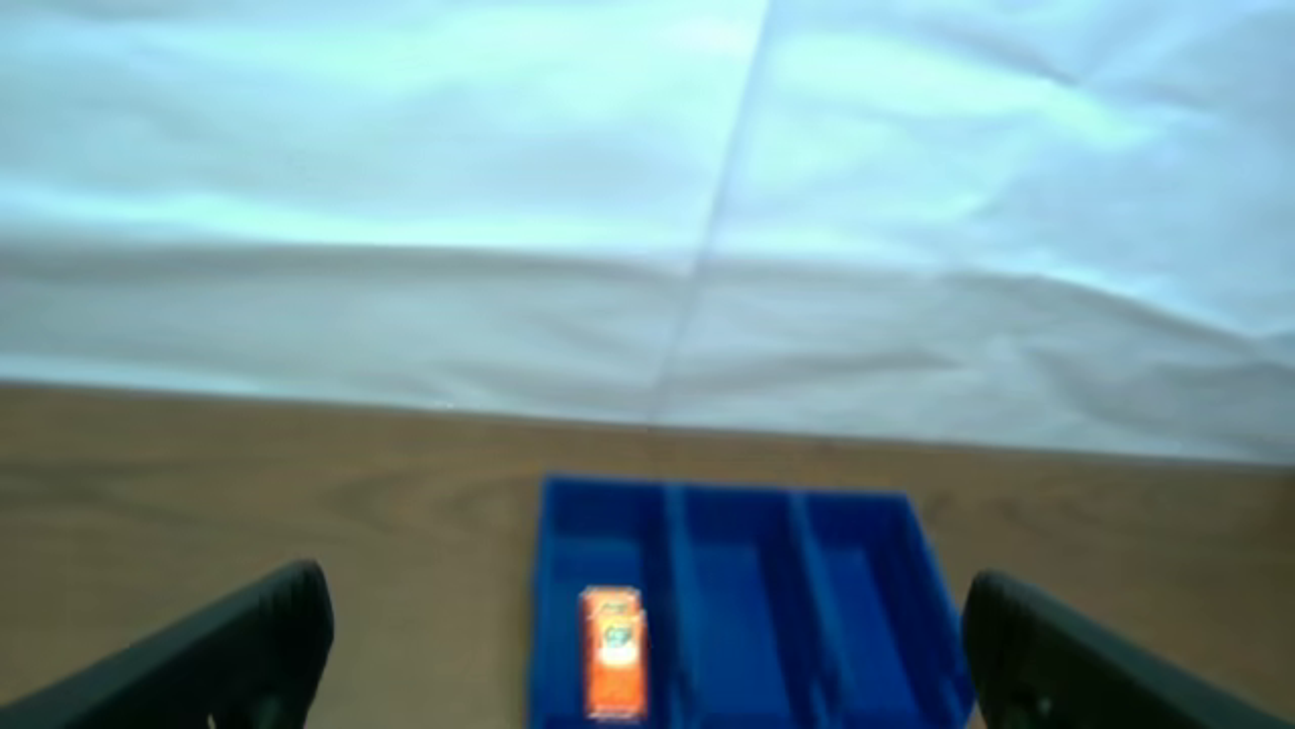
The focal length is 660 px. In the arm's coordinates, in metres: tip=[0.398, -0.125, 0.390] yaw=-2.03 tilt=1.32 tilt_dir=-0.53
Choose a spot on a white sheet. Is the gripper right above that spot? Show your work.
White sheet: at (648, 183)
Going straight down, the gripper lands: below the image
Offset right in the image ~ 0.015 m
Offset up in the image ~ 0.371 m
Image right, in the arm's axes = (cos(yaw), sin(yaw)) = (cos(-2.03), sin(-2.03)) = (-0.443, -0.896)
Image up, in the arm's axes = (-sin(yaw), cos(yaw)) = (0.896, -0.443)
Move = offset right * image right + offset up * image up = 0.015 * (-0.443, -0.896) + 0.371 * (0.896, -0.443) = (0.326, -0.178) m
Target = tip + move = (0.398, -0.125) + (0.326, -0.178) = (0.724, -0.303) m
Length of the move = sqrt(0.326**2 + (-0.178)**2) = 0.371 m
Lined up (within 0.02 m)? 0.371 >= 0.02, so no
